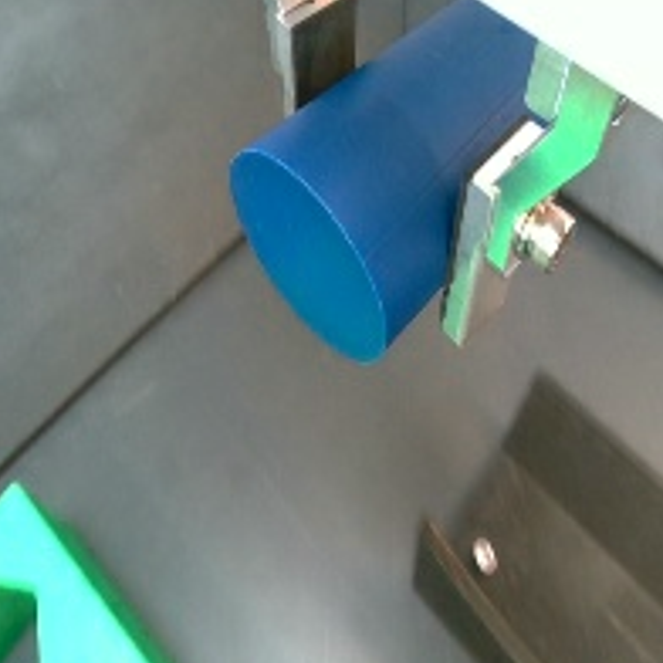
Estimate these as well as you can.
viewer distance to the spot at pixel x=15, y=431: 33 cm
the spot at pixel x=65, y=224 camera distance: 33 cm
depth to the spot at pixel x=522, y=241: 11 cm
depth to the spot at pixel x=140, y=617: 28 cm
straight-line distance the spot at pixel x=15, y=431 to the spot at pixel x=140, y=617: 12 cm
